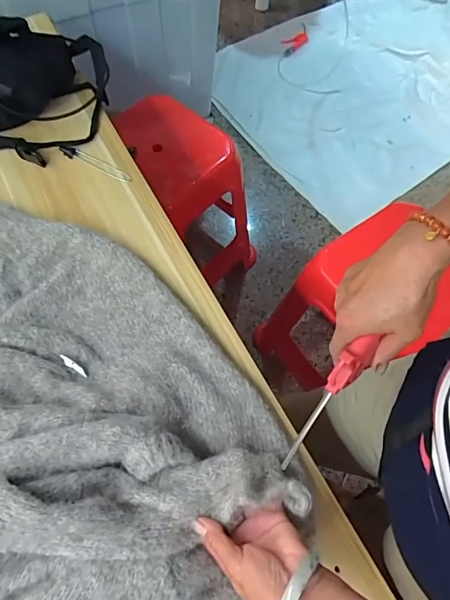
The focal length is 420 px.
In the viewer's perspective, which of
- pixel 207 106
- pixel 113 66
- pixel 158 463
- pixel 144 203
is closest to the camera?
pixel 158 463

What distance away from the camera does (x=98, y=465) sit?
432 mm

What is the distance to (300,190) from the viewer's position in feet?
5.07

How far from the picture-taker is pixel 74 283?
1.889ft

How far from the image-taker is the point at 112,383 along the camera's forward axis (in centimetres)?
49.3

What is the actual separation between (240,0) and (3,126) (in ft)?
5.49

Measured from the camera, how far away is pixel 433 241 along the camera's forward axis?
0.33 meters

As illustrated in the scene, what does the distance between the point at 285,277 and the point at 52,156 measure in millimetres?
871

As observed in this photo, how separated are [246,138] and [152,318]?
125.6cm

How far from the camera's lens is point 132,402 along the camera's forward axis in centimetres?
47.3

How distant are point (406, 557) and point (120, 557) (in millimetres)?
267

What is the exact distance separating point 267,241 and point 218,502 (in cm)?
111.0

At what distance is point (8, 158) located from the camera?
68.1cm

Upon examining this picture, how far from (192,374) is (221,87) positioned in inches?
58.89

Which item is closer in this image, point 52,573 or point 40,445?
point 52,573

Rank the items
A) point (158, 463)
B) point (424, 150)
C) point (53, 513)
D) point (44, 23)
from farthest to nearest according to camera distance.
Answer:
point (424, 150) → point (44, 23) → point (158, 463) → point (53, 513)

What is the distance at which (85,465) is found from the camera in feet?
1.40

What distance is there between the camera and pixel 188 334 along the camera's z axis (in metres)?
0.54

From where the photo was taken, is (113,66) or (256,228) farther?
(256,228)

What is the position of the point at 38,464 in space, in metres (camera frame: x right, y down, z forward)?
(-0.186, 0.164, 0.415)

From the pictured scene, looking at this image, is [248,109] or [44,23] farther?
[248,109]

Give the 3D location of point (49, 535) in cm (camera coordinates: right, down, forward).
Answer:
(-15.8, 21.3, 37.5)

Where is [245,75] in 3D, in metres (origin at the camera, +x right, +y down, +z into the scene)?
(0.086, -0.939, 1.741)
